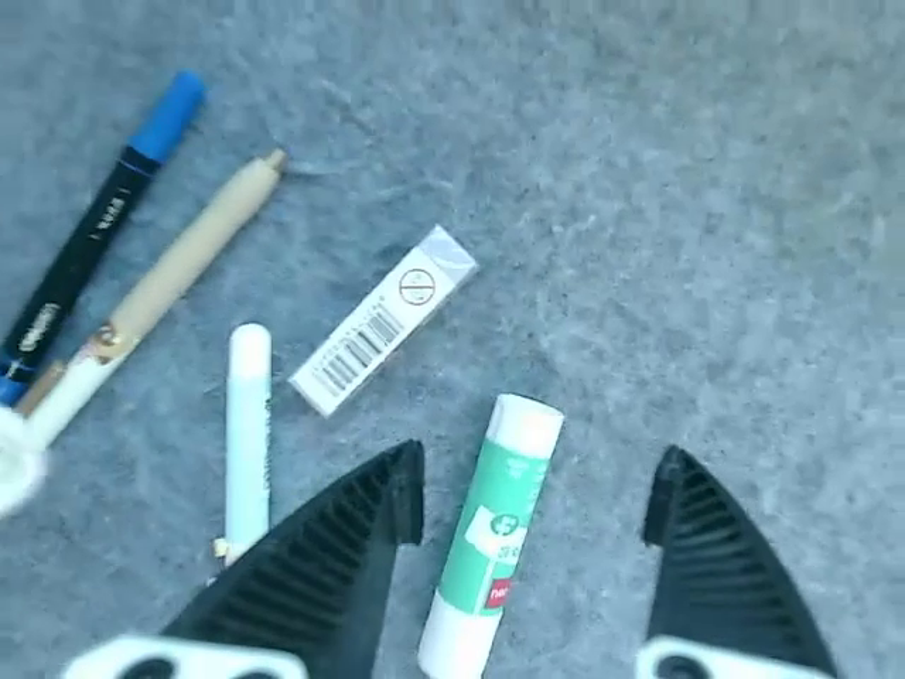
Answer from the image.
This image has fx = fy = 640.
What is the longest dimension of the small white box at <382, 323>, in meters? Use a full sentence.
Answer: From one end to the other, the small white box at <382, 323> is roughly 0.060 m.
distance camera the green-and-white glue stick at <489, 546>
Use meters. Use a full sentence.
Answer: From the viewpoint of this photo, the green-and-white glue stick at <489, 546> is 0.175 m away.
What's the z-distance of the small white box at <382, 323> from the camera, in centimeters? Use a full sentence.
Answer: The small white box at <382, 323> lies at roughly 17.5 cm from the camera.
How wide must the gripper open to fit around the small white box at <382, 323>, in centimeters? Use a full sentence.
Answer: The true width of the small white box at <382, 323> is 1.6 cm.
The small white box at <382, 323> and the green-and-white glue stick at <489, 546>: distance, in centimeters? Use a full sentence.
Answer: The estimated distance from the green-and-white glue stick at <489, 546> to the small white box at <382, 323> is 6.8 cm.
